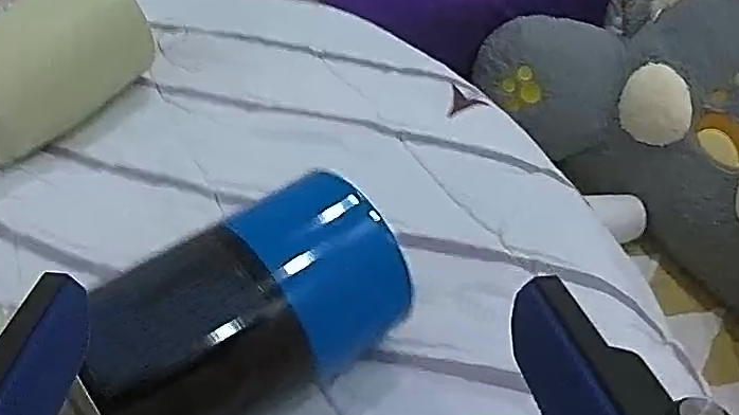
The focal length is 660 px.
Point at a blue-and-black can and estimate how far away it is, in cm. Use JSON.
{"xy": [276, 299], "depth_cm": 18.3}
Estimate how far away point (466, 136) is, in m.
0.324
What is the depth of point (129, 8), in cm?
33.3
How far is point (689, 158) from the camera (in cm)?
59.3
